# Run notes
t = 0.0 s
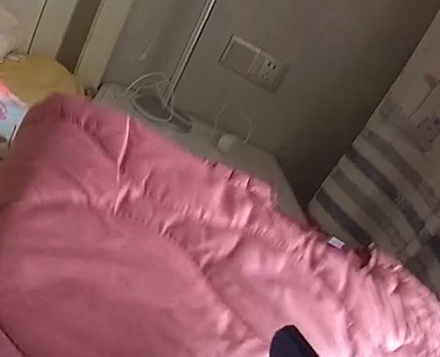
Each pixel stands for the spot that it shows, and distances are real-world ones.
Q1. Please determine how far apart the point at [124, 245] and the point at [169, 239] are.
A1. 2.7 centimeters

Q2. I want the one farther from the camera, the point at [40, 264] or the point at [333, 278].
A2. The point at [333, 278]

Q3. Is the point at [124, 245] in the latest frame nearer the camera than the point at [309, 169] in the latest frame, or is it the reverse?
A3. The point at [124, 245] in the latest frame

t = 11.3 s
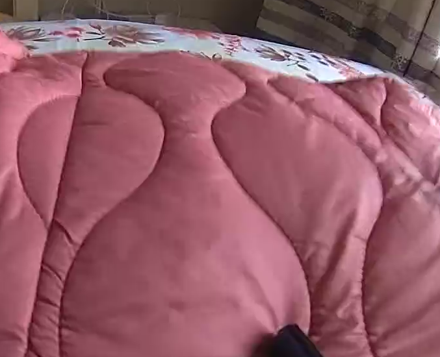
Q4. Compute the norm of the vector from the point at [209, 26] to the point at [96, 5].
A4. 35.3 centimeters

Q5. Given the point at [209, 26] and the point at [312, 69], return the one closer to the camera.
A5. The point at [312, 69]

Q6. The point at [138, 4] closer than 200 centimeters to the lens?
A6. Yep

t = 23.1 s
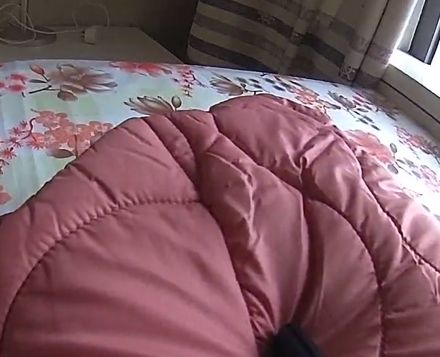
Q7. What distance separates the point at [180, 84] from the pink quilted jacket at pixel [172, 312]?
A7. 40.2 centimeters

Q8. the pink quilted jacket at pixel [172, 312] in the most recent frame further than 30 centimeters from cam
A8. Nope

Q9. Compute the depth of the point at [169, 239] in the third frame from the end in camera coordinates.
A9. 19.1 centimeters

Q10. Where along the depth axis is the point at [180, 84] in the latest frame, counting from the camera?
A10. 47.4 centimeters

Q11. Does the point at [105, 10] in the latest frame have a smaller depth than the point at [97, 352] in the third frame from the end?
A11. Nope

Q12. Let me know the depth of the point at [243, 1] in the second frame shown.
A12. 129.1 centimeters

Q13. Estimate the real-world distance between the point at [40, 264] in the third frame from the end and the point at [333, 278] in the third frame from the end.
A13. 17.7 centimeters

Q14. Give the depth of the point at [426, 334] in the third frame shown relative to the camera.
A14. 12.0 centimeters

